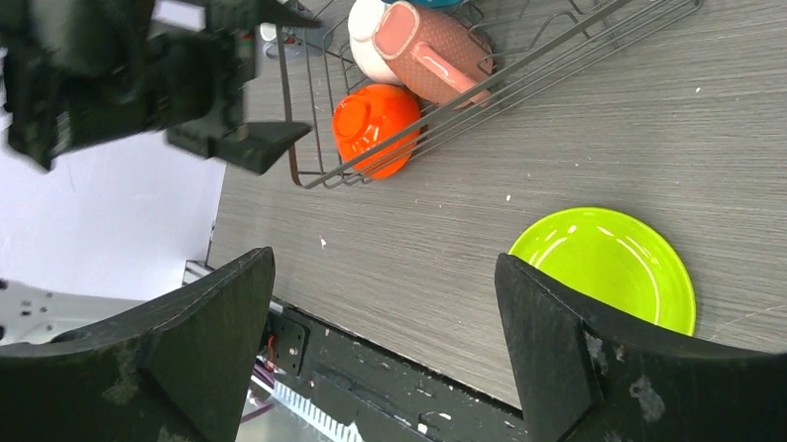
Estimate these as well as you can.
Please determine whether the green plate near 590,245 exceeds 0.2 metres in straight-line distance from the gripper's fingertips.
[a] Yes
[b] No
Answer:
a
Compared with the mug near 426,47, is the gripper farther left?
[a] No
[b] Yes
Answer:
b
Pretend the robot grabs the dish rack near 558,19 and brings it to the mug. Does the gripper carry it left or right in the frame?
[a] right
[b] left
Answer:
b
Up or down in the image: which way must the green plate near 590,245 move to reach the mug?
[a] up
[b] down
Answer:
a
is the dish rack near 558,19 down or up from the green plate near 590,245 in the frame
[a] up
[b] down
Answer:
a
